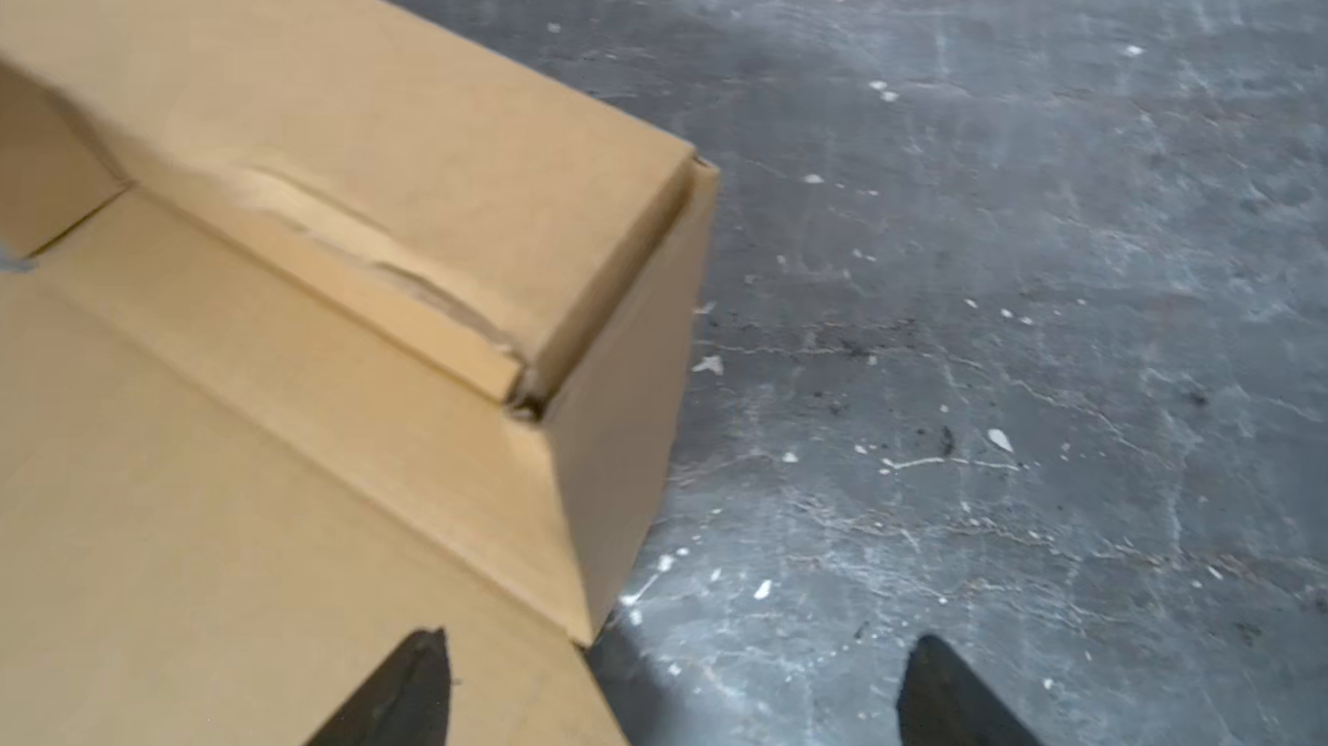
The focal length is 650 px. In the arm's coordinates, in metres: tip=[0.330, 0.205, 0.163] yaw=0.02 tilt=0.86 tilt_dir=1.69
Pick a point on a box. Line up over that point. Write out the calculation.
Box: at (300, 417)
Where the gripper would land: (732, 614)
Gap right in the picture ≈ -0.159 m
Gap up in the picture ≈ 0.063 m
Picture right, in the arm's axes = (cos(yaw), sin(yaw)) = (cos(0.02), sin(0.02)) = (1.000, 0.020)
Picture up, in the arm's axes = (-sin(yaw), cos(yaw)) = (-0.020, 1.000)
Move = gap right × picture right + gap up × picture up = -0.159 × (1.000, 0.020) + 0.063 × (-0.020, 1.000) = (-0.160, 0.060) m
New position = tip + move = (0.330, 0.205) + (-0.160, 0.060) = (0.170, 0.265) m
Distance to move = √((-0.160)² + 0.060²) = 0.171 m
Already lined up (within 0.02 m)? 0.171 ≥ 0.02, so no
